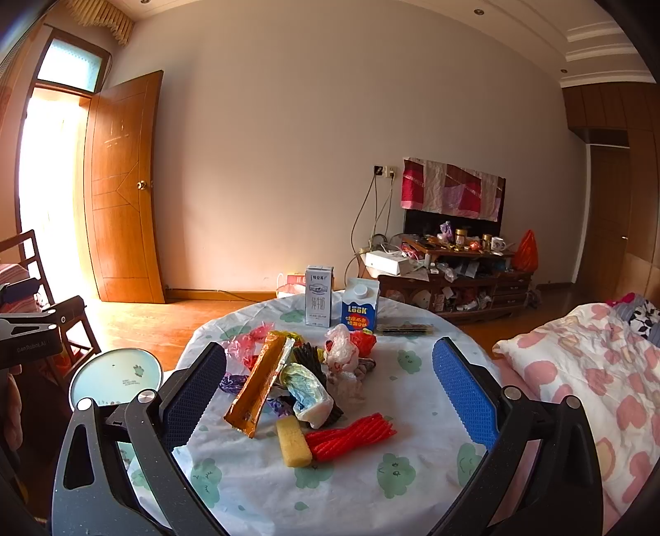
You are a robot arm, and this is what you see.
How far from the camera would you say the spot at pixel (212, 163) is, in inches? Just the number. 63.9
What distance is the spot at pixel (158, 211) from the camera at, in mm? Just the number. 1654
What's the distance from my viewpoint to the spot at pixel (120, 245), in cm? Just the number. 156.8
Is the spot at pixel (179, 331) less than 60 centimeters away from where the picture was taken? Nope.
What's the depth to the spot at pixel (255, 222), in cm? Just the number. 180.2
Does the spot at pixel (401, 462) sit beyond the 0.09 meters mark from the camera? Yep.
